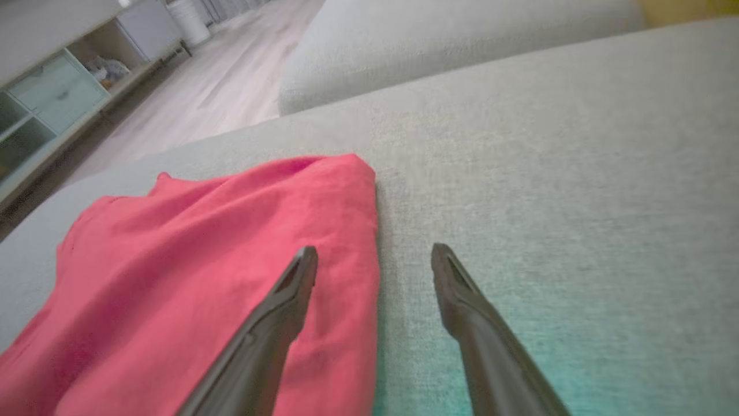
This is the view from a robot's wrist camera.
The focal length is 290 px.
Question: Is it the surface at (191,295) or the surface at (439,166) that's farther from the camera?
Answer: the surface at (439,166)

Question: please estimate depth for the surface at (223,86)
(in inches)
Answer: approximately 64.7 inches

Question: closest to cam between the surface at (172,73) and the surface at (193,152)?
Answer: the surface at (193,152)

Question: How far does the camera sit from the surface at (422,100), in inches?
Answer: approximately 9.3 inches

